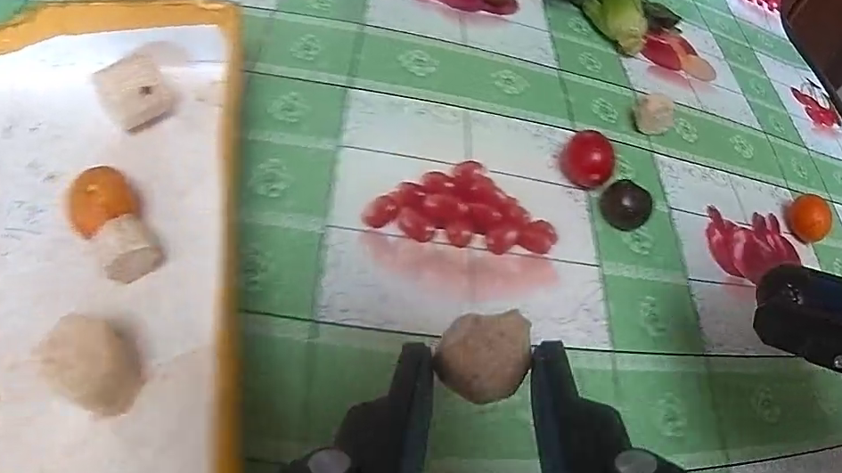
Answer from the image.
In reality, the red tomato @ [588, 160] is 29 millimetres wide.
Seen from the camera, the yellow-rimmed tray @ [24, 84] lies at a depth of 223 millimetres.
